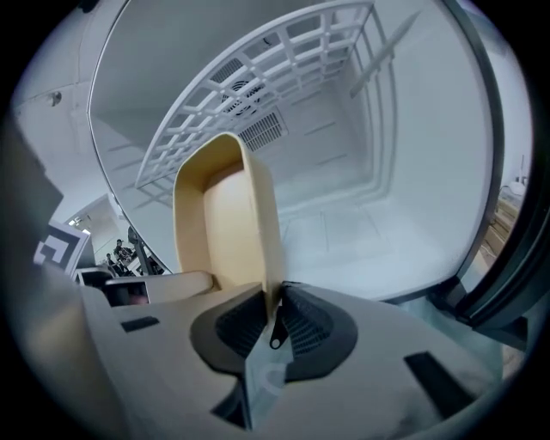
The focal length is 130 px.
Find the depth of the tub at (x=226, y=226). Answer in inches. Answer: 5.6 inches
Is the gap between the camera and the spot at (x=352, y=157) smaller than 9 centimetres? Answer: no
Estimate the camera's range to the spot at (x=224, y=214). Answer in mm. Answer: 143 millimetres
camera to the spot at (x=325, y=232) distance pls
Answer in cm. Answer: 18.6 centimetres
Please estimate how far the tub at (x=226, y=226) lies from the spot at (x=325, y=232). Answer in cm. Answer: 13.9 centimetres
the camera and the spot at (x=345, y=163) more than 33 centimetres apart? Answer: no
